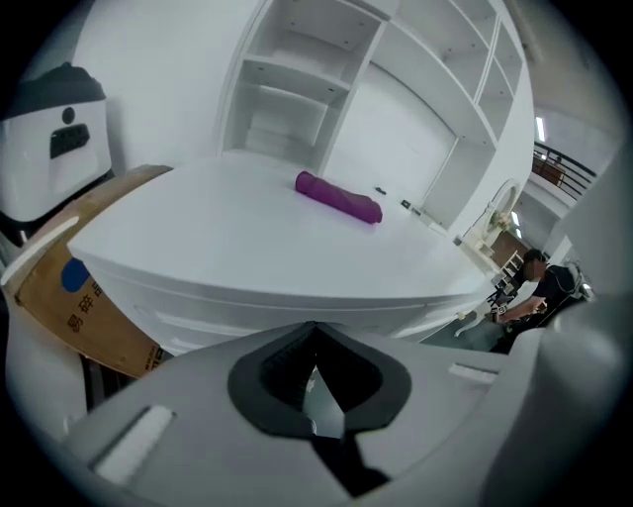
How far does the camera sit from the spot at x=295, y=235?
Depth: 0.14m.
is the spot at x=365, y=127 more distant from the lens than the spot at x=342, y=218
yes
Let me check the distance from the spot at x=333, y=303 to the spot at x=189, y=278.
approx 0.11m
Find the depth of the spot at x=333, y=303.
I'd say 0.12m.
Which has the lower depth value, the spot at x=181, y=261 or the spot at x=260, y=148?
The spot at x=181, y=261, by the look of it.
What's the distance to the spot at x=189, y=278 from the camera position?
Around 0.07m.
